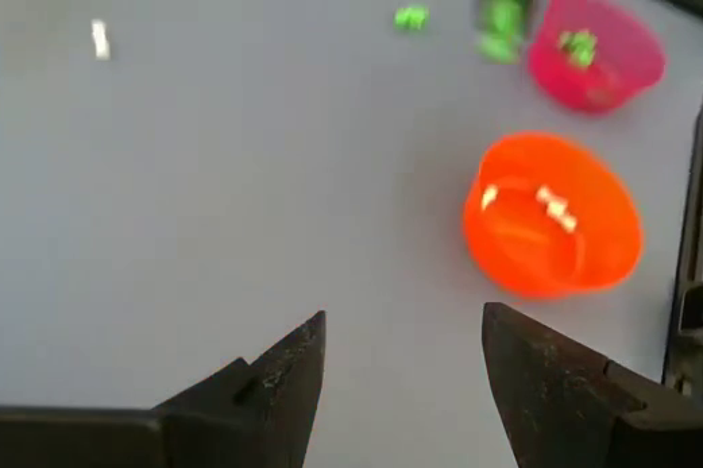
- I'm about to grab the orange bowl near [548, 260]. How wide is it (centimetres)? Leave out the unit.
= 11.5
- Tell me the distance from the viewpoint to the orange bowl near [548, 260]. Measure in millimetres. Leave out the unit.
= 315
